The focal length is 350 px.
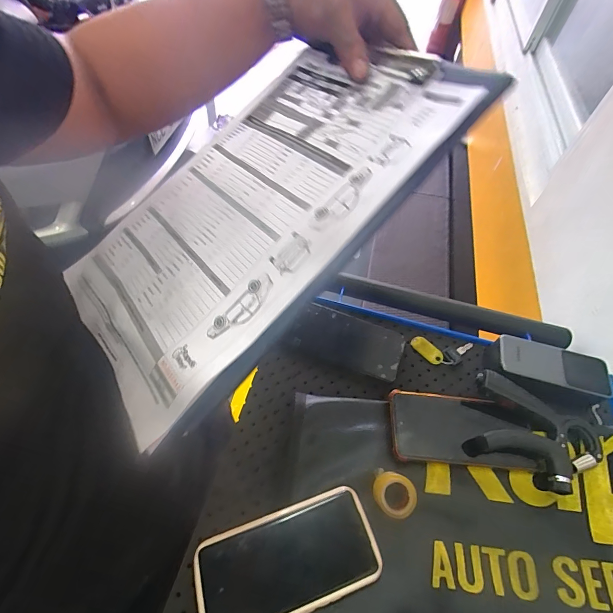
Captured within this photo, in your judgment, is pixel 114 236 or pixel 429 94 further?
pixel 114 236

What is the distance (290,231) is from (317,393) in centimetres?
24.0

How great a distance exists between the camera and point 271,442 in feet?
1.336

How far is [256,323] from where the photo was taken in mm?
247

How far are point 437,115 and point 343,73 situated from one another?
0.119m

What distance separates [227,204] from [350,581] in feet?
1.188

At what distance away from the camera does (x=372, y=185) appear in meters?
0.252

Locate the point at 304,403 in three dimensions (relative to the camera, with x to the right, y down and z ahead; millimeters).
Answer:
(-3, 115, 411)

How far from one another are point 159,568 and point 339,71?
0.525 metres

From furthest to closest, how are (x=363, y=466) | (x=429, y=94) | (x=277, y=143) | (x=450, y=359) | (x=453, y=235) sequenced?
(x=453, y=235) > (x=450, y=359) > (x=363, y=466) > (x=277, y=143) > (x=429, y=94)

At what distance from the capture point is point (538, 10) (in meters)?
1.557

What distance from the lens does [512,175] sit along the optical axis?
92.1 centimetres

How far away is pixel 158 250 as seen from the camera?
1.057 ft

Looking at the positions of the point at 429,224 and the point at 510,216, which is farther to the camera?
the point at 429,224

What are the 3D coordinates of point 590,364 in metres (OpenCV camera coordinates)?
(0.356, 0.072, 0.434)

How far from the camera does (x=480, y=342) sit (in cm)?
49.1

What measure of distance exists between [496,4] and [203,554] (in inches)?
88.72

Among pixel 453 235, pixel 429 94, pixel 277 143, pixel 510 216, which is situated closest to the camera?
pixel 429 94

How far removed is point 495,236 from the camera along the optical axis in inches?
40.84

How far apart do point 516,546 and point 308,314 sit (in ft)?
1.146

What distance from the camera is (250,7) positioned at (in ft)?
1.119

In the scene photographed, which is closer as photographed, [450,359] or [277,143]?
[277,143]

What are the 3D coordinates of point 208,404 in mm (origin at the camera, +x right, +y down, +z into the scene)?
(-67, 67, 239)
